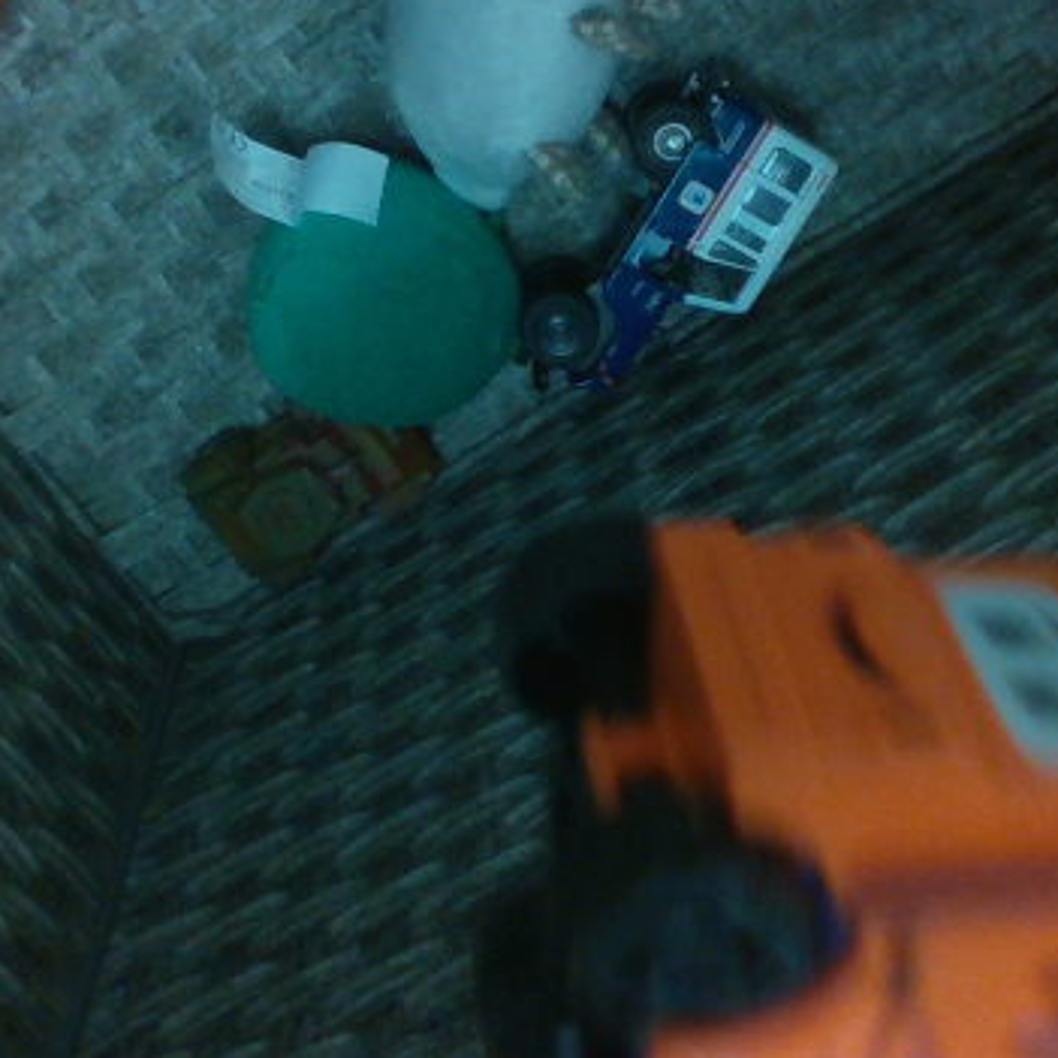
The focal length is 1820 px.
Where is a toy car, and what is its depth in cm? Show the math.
Pixel: (739, 176)
Edge pixels: (582, 386), (751, 108)
Span in the image = √((751 − 582)² + (386 − 108)²) = 325 px
Actual span ≈ 10.8 cm
Distance = focal length × actual span ÷ span in the image = 1820 × 10.8 ÷ 325 = 60.5 cm
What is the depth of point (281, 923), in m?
0.499
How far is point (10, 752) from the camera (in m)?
0.559
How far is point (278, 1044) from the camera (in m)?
0.456
